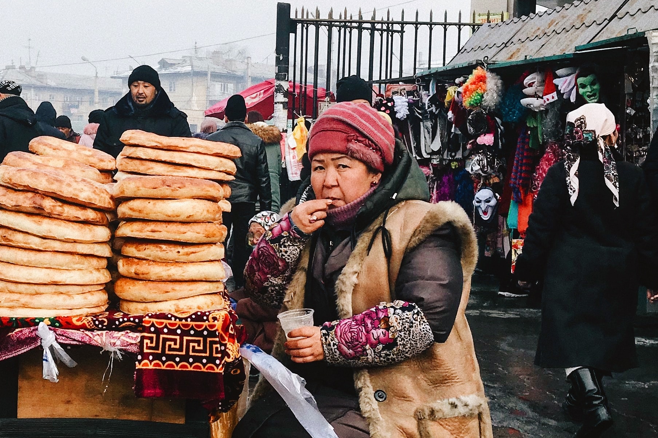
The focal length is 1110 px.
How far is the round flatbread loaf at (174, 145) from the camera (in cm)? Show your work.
Edges: (119, 137), (241, 151)
Actual size ~ 39.6 cm
Size in the image = sqrt((241 - 119)**2 + (151 - 137)**2) = 123 px
Distance from the camera = focal length * actual size / size in the image = 1110 * 39.6 / 123 = 357.4 cm
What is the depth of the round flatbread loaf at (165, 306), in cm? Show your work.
Edges: (120, 310), (225, 302)
Actual size ~ 31.3 cm
Size in the image = sqrt((225 - 120)**2 + (310 - 302)**2) = 105 px
Distance from the camera = focal length * actual size / size in the image = 1110 * 31.3 / 105 = 330.9 cm
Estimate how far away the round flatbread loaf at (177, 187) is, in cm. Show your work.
Edges: (111, 185), (229, 189)
Actual size ~ 36.2 cm
Size in the image = sqrt((229 - 111)**2 + (189 - 185)**2) = 118 px
Distance from the camera = focal length * actual size / size in the image = 1110 * 36.2 / 118 = 340.5 cm
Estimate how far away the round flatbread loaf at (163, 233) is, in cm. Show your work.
Edges: (115, 230), (226, 233)
Actual size ~ 33.8 cm
Size in the image = sqrt((226 - 115)**2 + (233 - 230)**2) = 111 px
Distance from the camera = focal length * actual size / size in the image = 1110 * 33.8 / 111 = 338.0 cm
